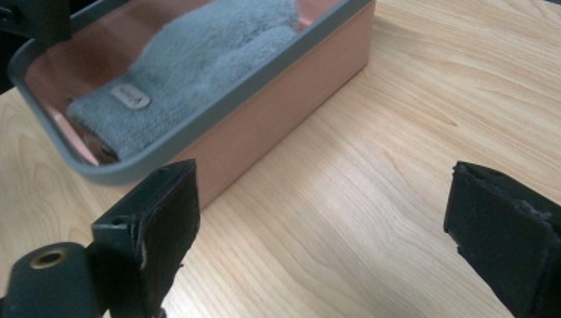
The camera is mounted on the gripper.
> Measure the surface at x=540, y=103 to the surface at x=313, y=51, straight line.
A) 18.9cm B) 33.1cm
A) 18.9cm
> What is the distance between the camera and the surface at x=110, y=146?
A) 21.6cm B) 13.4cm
A) 21.6cm
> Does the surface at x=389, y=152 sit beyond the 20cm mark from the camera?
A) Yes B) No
A) Yes
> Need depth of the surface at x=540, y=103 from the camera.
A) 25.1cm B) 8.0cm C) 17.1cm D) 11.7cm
A) 25.1cm
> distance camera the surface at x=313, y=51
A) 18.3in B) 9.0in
B) 9.0in
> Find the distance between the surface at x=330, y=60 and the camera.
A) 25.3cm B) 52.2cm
A) 25.3cm
